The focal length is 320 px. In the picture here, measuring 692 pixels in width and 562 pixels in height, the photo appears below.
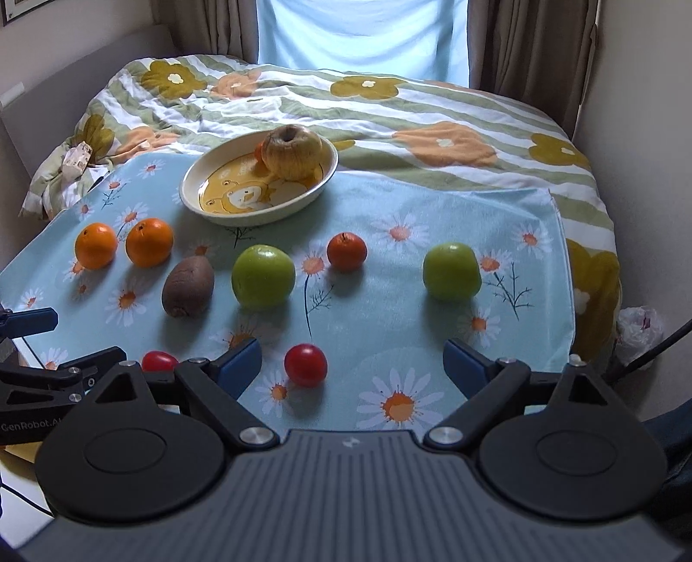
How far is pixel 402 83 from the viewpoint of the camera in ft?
3.500

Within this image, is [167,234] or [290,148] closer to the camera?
[167,234]

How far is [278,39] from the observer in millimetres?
1407

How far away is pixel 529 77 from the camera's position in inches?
41.85

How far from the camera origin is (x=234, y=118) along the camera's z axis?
0.968 m

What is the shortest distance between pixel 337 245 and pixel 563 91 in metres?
1.403

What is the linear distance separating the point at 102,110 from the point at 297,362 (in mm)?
1344

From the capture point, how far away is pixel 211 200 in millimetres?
372

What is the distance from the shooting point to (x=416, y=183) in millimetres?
687

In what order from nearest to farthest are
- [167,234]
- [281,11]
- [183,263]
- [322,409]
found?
[322,409] → [183,263] → [167,234] → [281,11]

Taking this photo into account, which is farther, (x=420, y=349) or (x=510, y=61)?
(x=510, y=61)

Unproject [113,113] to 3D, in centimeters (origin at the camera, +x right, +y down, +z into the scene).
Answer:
(-93.4, -60.6, 91.0)

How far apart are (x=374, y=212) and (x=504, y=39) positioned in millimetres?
1275

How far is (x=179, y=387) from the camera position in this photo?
0.256 feet

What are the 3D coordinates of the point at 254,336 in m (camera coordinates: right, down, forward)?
(-0.080, 0.059, 0.260)

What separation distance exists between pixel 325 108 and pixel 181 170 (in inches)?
25.98

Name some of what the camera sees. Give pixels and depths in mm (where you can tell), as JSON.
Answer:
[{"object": "tomato", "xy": [305, 365], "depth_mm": 219}, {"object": "white plastic bag", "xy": [638, 326]}, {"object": "cream bowl", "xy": [203, 207]}]

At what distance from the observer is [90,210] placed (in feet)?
1.279
